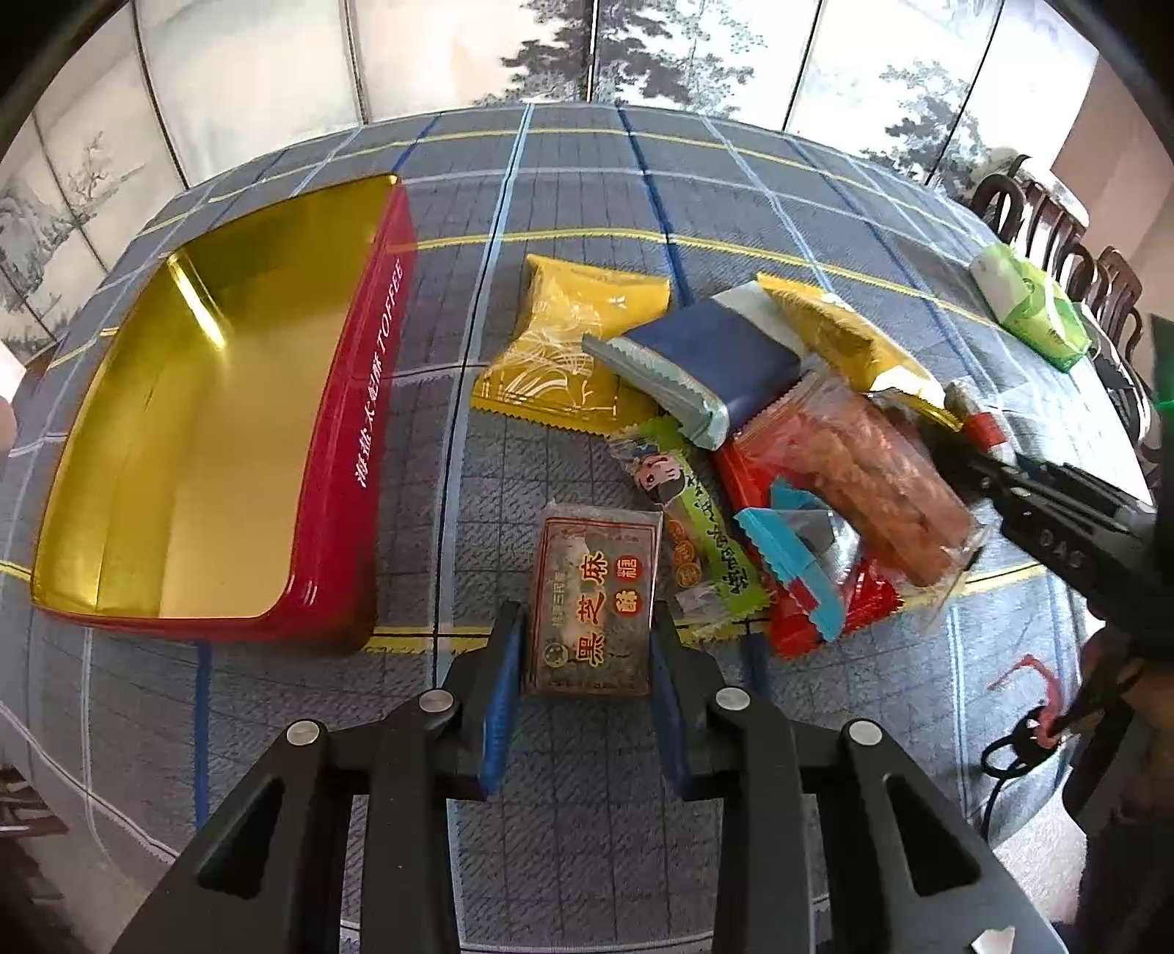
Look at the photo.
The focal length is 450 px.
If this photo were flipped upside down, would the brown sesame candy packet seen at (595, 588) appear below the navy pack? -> No
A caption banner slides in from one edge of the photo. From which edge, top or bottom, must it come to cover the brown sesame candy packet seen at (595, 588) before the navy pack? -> Bottom
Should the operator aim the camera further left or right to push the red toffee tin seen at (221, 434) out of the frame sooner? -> Right
